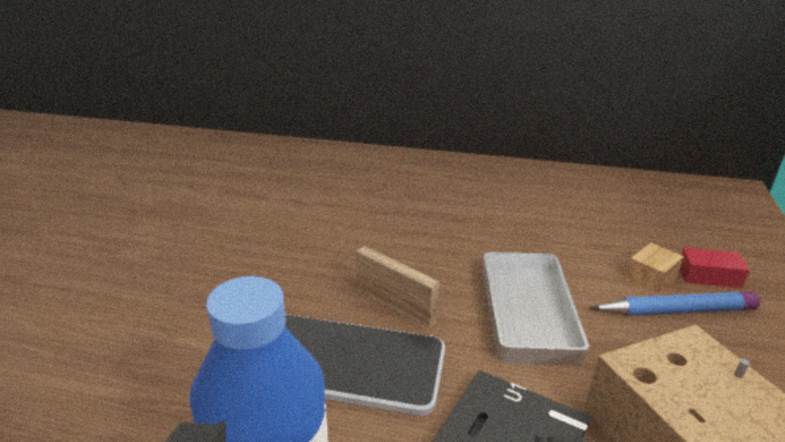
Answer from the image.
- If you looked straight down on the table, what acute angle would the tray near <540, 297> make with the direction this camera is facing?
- ~1°
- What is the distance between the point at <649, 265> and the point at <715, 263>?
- ~0.057 metres
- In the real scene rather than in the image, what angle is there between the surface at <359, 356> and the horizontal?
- ~0°
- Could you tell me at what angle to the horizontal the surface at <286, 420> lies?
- ~63°
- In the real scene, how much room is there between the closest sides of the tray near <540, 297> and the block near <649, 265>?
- ~0.059 metres
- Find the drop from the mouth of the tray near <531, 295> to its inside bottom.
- ~0.013 metres
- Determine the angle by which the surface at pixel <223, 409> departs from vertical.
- ~27°
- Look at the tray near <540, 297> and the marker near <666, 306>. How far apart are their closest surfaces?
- ~0.015 metres
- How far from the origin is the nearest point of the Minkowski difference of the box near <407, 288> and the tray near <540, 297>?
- ~0.042 metres
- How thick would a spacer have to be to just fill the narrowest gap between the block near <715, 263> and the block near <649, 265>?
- ~0.004 metres
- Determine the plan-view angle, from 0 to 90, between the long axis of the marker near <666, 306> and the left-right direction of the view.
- ~6°
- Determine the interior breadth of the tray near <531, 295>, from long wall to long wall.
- ~0.057 metres
